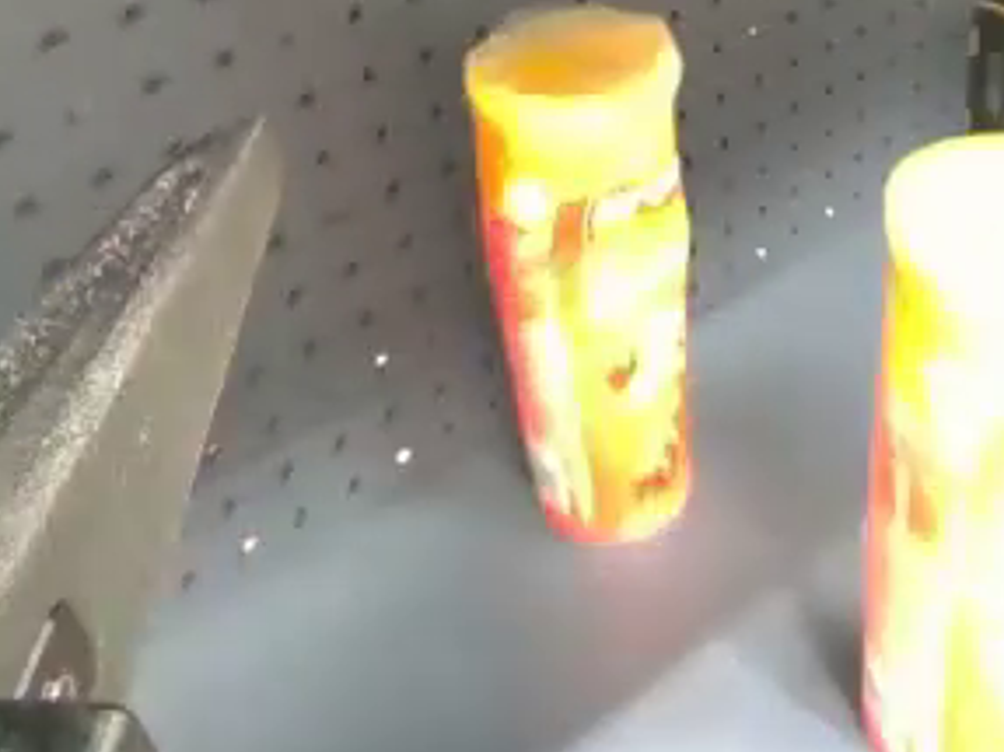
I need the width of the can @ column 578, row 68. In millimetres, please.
72 millimetres

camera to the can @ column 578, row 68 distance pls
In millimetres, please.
380 millimetres

